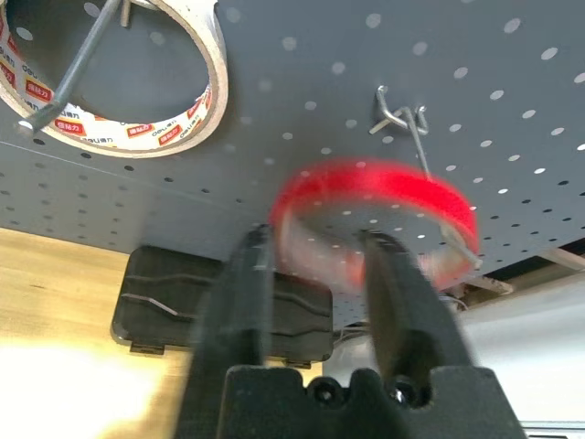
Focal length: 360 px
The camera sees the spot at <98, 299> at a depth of 30.9 centimeters.
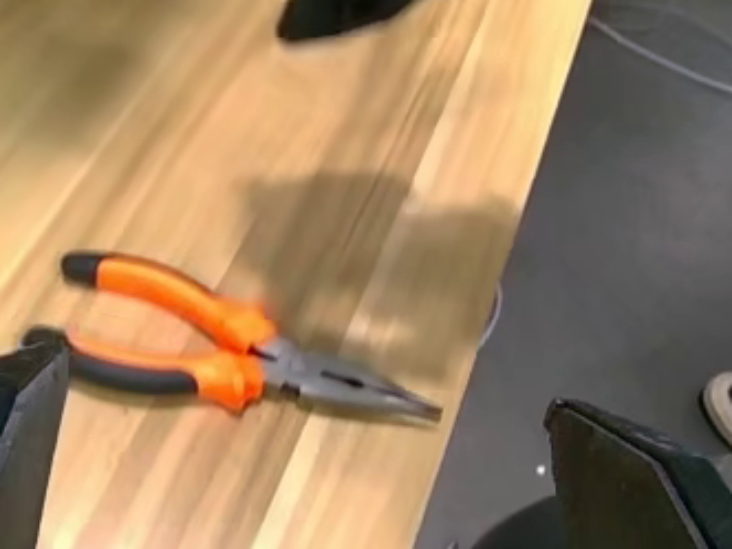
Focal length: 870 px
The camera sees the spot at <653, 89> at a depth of 155.3 centimeters.
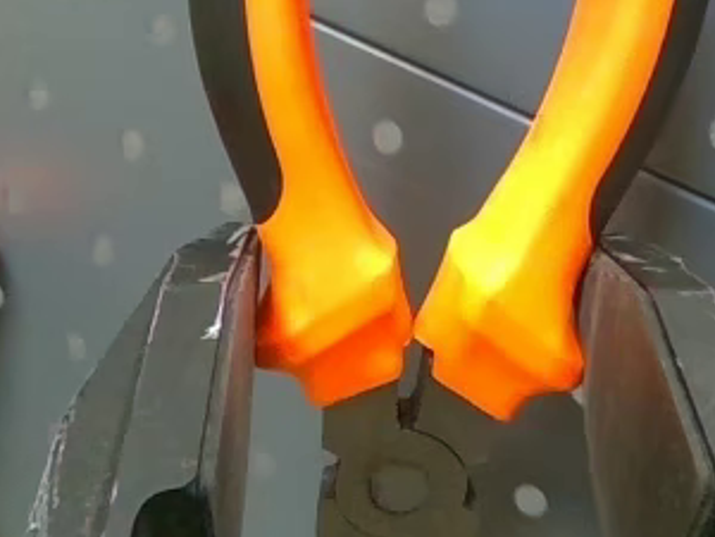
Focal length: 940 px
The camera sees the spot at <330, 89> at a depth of 17.1 centimeters.
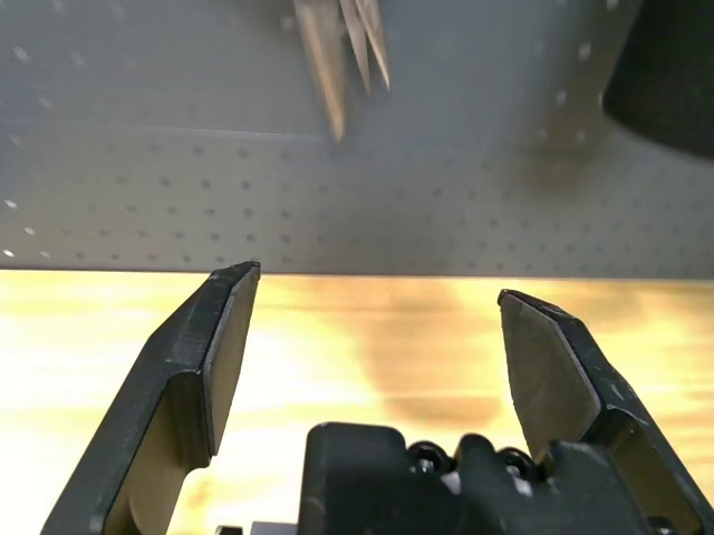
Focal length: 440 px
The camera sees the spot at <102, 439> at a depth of 6.4 centimeters.
